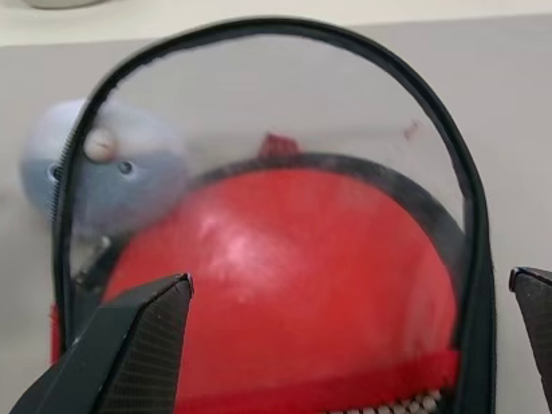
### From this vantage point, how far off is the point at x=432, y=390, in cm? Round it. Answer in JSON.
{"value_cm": 15}

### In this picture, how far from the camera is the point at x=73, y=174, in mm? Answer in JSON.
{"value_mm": 209}

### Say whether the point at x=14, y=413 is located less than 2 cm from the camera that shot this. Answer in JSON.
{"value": false}

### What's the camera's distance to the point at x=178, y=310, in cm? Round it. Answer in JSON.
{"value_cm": 9}

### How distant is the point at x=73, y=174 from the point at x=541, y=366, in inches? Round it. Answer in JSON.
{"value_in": 7}

